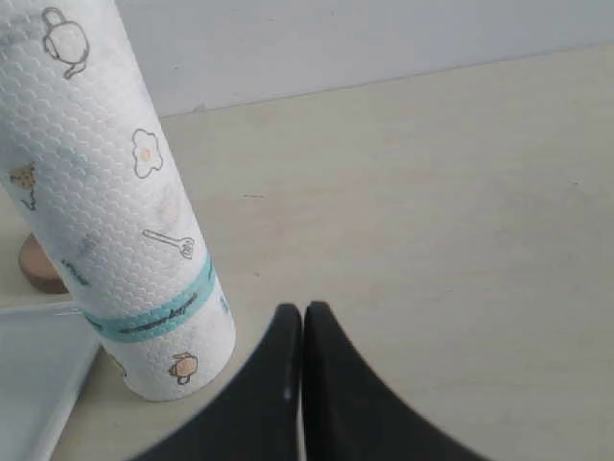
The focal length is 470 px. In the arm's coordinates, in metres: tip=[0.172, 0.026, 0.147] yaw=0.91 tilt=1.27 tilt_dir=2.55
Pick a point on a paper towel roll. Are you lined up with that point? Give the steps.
Paper towel roll: pixel (115, 201)
Spot straight below the gripper: below the image
Error right in the image ~ -0.097 m
Error up in the image ~ 0.111 m
Image right, in the arm's axes = (cos(yaw), sin(yaw)) = (cos(0.91), sin(0.91)) = (0.614, 0.790)
Image up, in the arm's axes = (-sin(yaw), cos(yaw)) = (-0.790, 0.614)
Move = error right * image right + error up * image up = -0.097 * (0.614, 0.790) + 0.111 * (-0.790, 0.614) = (-0.147, -0.008) m
Target = tip + move = (0.172, 0.026) + (-0.147, -0.008) = (0.025, 0.018) m
Distance to move = sqrt((-0.147)**2 + (-0.008)**2) = 0.147 m
Lined up (within 0.02 m)? 0.147 >= 0.02, so no
